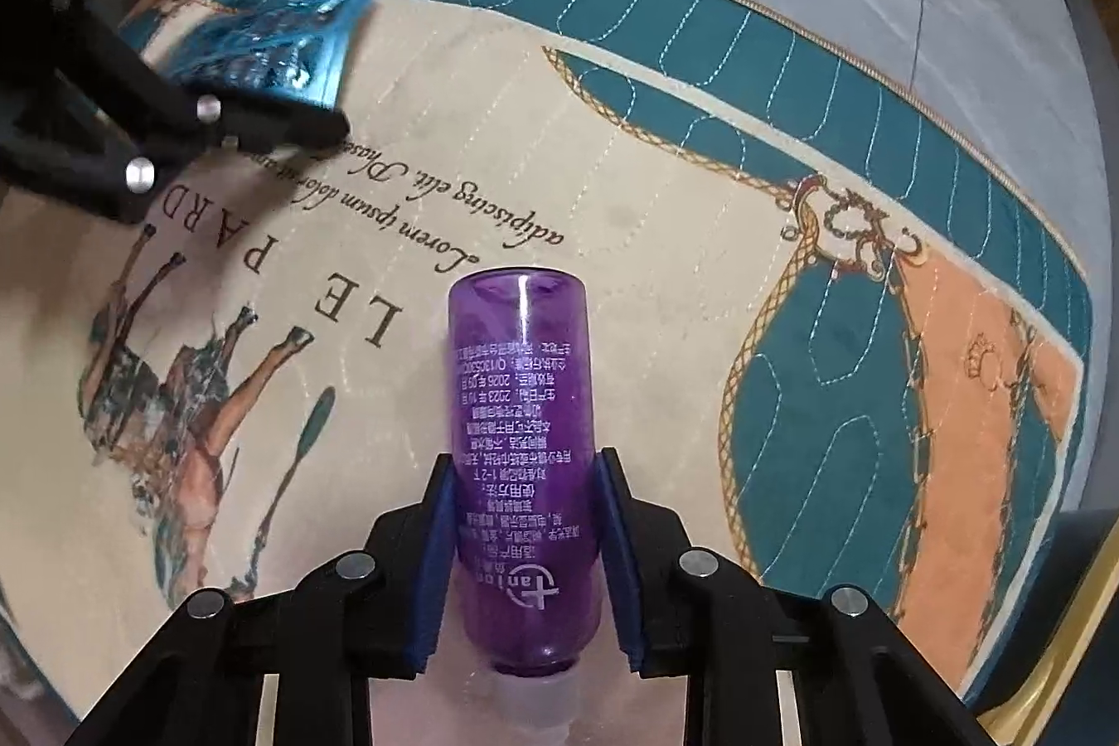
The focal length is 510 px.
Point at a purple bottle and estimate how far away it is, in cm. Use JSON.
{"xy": [521, 392], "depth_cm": 9.7}
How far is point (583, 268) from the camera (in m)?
0.14
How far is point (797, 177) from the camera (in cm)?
13.6
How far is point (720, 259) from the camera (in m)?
0.13
